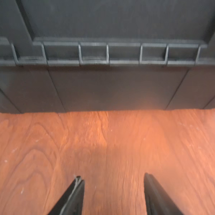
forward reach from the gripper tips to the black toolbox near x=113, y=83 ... 9cm
